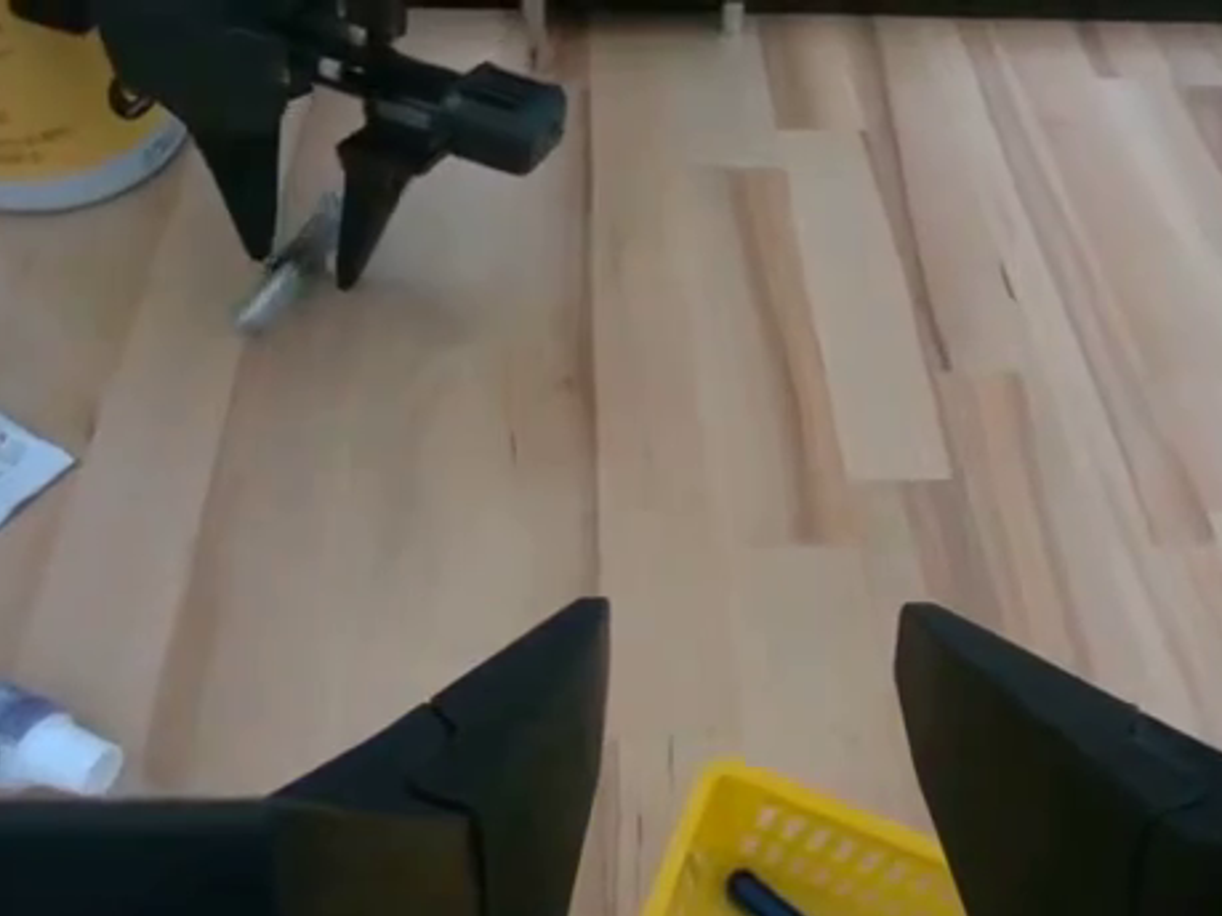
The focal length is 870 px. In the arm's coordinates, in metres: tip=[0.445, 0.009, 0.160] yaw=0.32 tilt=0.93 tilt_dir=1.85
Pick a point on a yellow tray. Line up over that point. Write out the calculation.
Yellow tray: pixel (810, 866)
Spot straight below the gripper: (708, 830)
Error right in the picture ≈ 0.029 m
Error up in the picture ≈ -0.005 m
Picture right, in the arm's axes = (cos(yaw), sin(yaw)) = (cos(0.32), sin(0.32)) = (0.949, 0.315)
Picture up, in the arm's axes = (-sin(yaw), cos(yaw)) = (-0.315, 0.949)
Move = error right · picture right + error up · picture up = 0.029 · (0.949, 0.315) + (-0.005) · (-0.315, 0.949) = (0.029, 0.004) m
New position = tip + move = (0.445, 0.009) + (0.029, 0.004) = (0.474, 0.013) m
Length of the move = √(0.029² + 0.004²) = 0.029 m
Lined up to begin with (within 0.02 m)? 0.029 ≥ 0.02, so no
